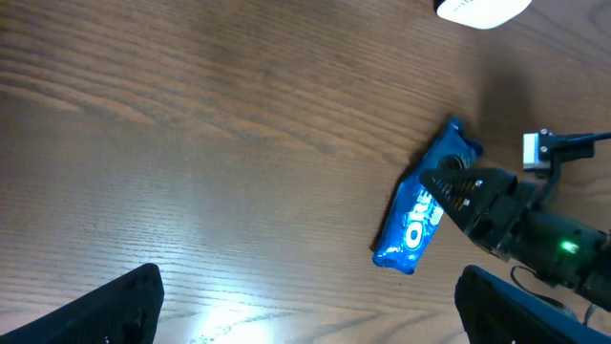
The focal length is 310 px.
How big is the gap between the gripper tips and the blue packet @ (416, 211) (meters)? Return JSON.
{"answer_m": 0.278}

